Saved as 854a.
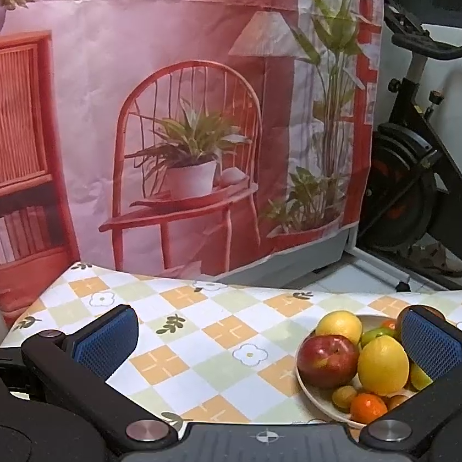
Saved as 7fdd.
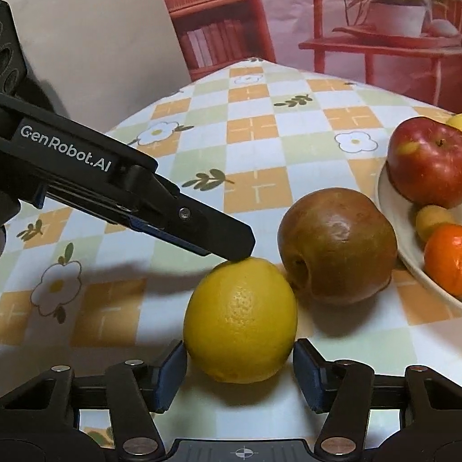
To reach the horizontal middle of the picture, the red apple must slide left.
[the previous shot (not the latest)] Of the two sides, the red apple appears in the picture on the right.
